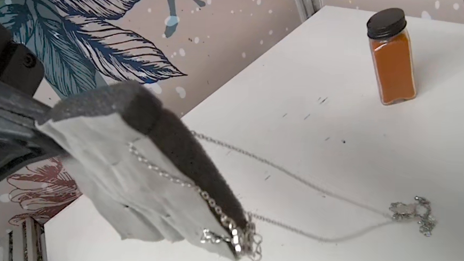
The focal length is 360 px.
The orange jar: how long? 4.3 in
